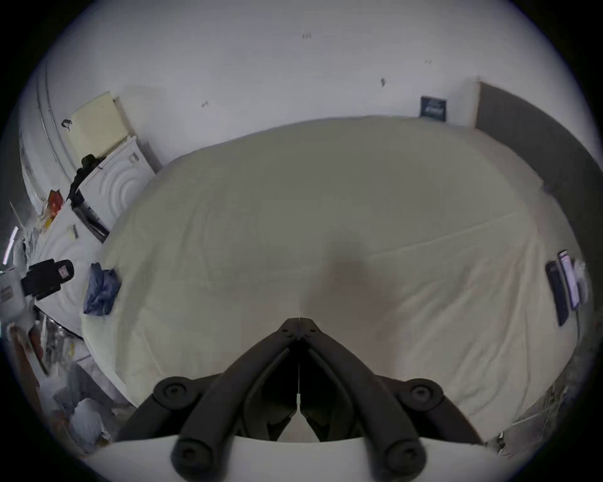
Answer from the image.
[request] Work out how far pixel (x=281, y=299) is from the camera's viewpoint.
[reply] 235 mm
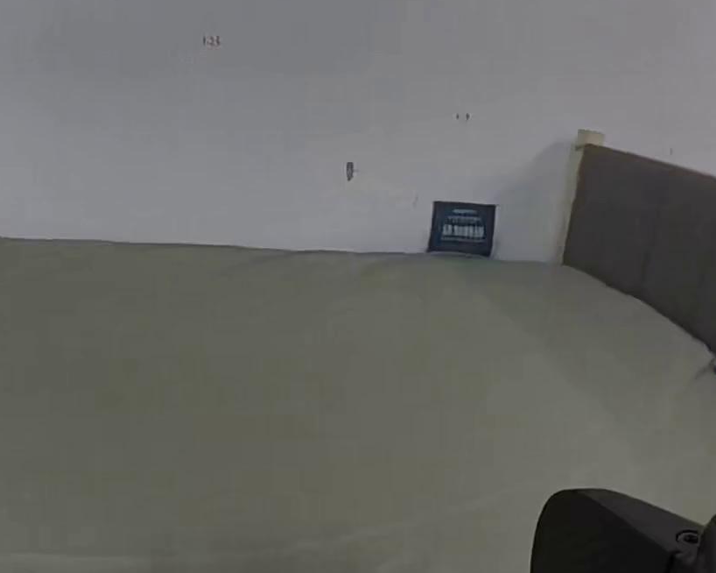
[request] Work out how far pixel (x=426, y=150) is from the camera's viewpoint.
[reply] 1180 mm
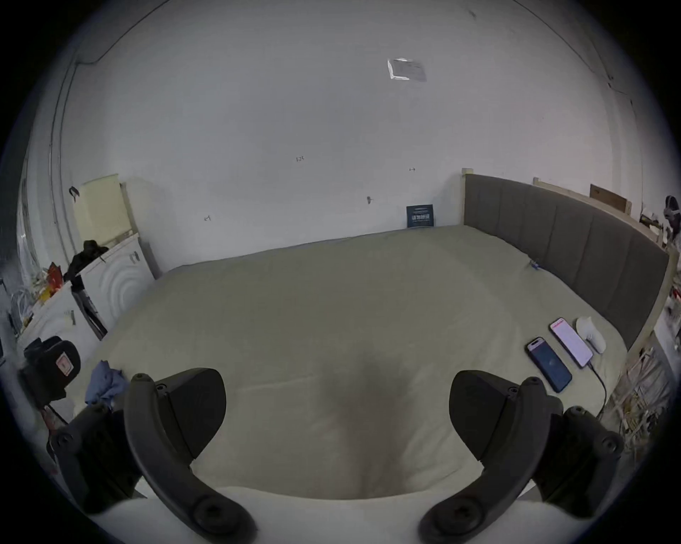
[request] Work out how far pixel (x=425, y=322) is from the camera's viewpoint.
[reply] 460 mm
